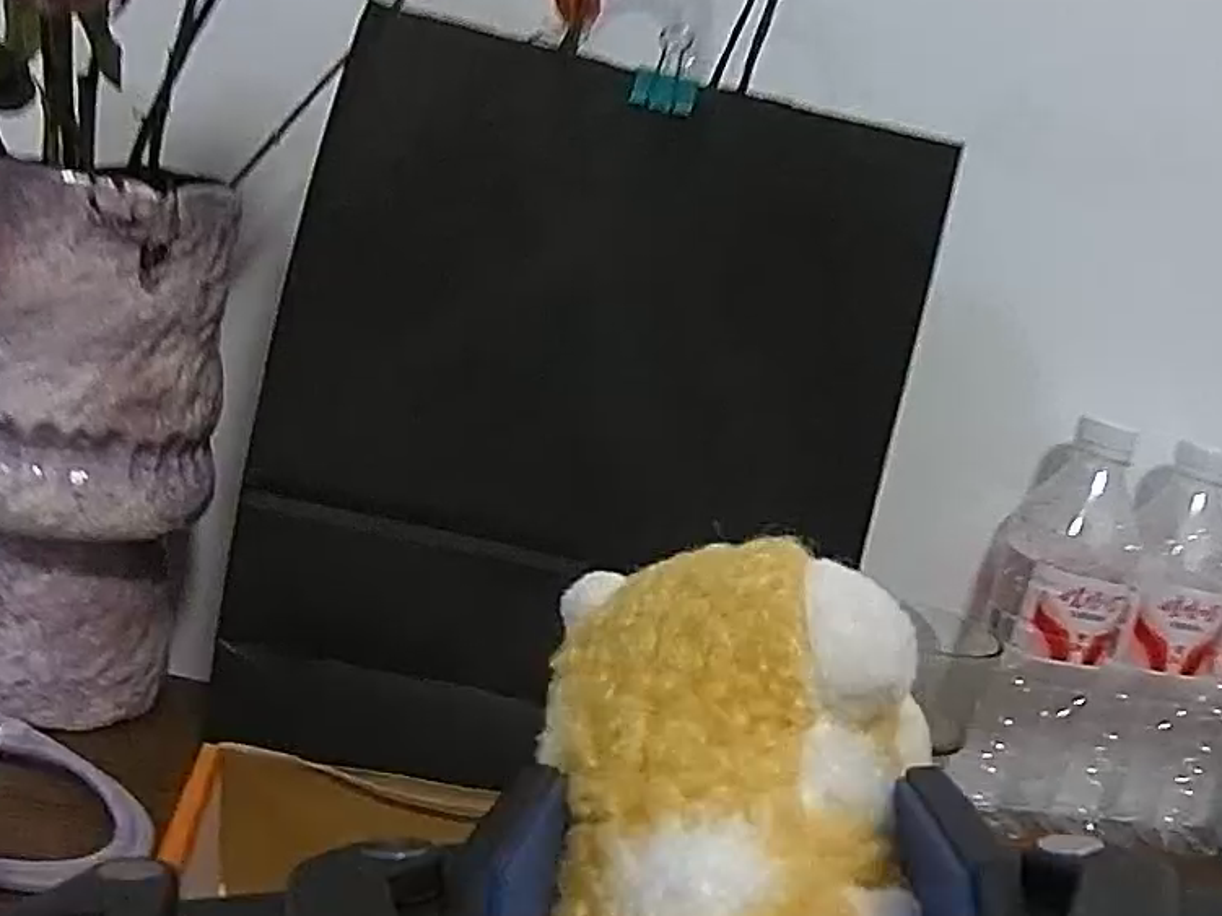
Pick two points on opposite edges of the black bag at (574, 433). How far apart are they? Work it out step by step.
True span ≈ 24.6 cm
Edge pixels: (266, 358), (872, 507)
Apparent span = √((872 - 266)² + (507 - 358)²) = 624 px
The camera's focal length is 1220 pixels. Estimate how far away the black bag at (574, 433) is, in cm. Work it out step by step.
Depth = focal length · true span / apparent span = 1220 · 24.6 / 624 = 48.1 cm
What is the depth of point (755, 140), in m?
0.47
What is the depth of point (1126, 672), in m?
0.60
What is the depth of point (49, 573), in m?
0.45
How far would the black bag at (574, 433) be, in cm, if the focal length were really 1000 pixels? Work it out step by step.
Depth = focal length · true span / apparent span = 1000 · 24.6 / 624 = 39.4 cm
